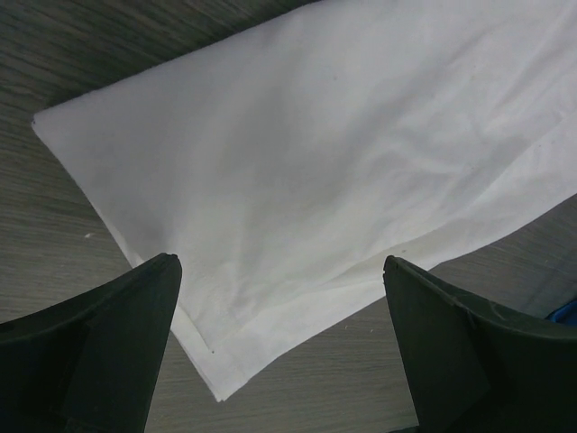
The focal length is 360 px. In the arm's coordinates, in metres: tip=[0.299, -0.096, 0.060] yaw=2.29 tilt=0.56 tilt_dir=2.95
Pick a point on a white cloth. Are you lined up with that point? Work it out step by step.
White cloth: pixel (347, 134)
Spot straight below the gripper: (242, 212)
Offset right in the image: about 0.060 m
Offset up in the image: about 0.032 m
Image right, in the arm's axes = (cos(yaw), sin(yaw)) = (cos(2.29), sin(2.29)) = (-0.659, 0.752)
Image up, in the arm's axes = (-sin(yaw), cos(yaw)) = (-0.752, -0.659)
Move = offset right * image right + offset up * image up = 0.060 * (-0.659, 0.752) + 0.032 * (-0.752, -0.659) = (-0.064, 0.024) m
Goal = tip + move = (0.299, -0.096) + (-0.064, 0.024) = (0.235, -0.072) m
Length of the move = sqrt((-0.064)^2 + 0.024^2) = 0.068 m
Lined up (within 0.02 m)? 0.068 >= 0.02, so no
